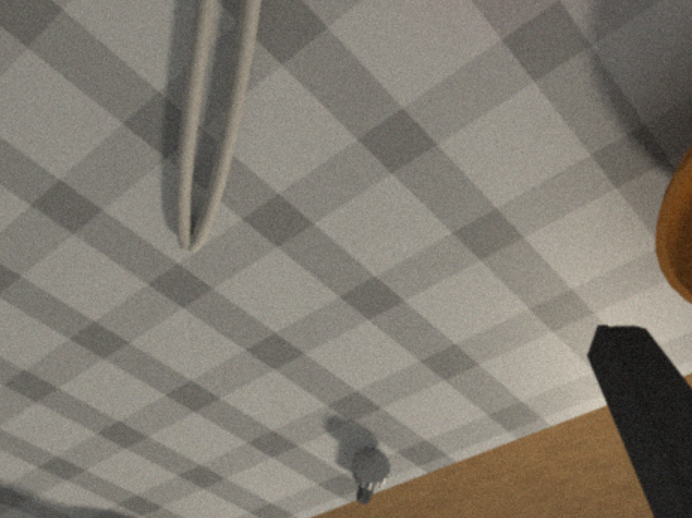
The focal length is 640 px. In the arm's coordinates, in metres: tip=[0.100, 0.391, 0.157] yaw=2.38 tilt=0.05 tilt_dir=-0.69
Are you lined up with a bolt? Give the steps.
Bolt: pixel (369, 472)
Spot straight below the gripper: (304, 45)
Offset right in the picture ≈ 0.022 m
Offset up in the picture ≈ -0.223 m
Picture right, in the arm's axes = (cos(yaw), sin(yaw)) = (cos(2.38), sin(2.38)) = (-0.724, 0.690)
Picture up, in the arm's axes = (-sin(yaw), cos(yaw)) = (-0.690, -0.724)
Move = offset right × picture right + offset up × picture up = 0.022 × (-0.724, 0.690) + (-0.223) × (-0.690, -0.724) = (0.138, 0.177) m
New position = tip + move = (0.100, 0.391) + (0.138, 0.177) = (0.238, 0.568) m
Distance to move = √(0.138² + 0.177²) = 0.224 m
Lined up (within 0.02 m)? 0.224 ≥ 0.02, so no
